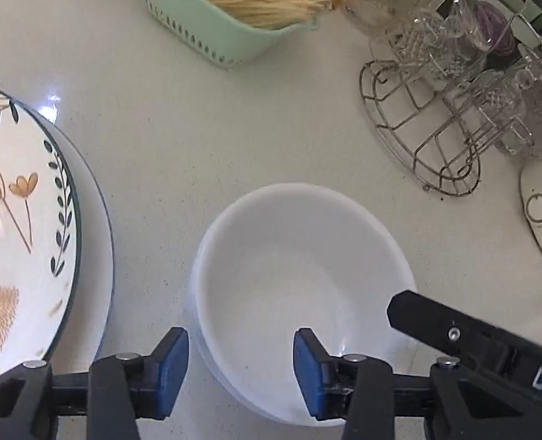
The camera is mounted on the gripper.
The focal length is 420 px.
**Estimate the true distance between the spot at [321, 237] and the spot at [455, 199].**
About 9.4 inches.

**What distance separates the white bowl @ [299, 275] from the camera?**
About 8.5 inches.

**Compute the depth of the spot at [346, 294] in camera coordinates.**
About 8.6 inches.

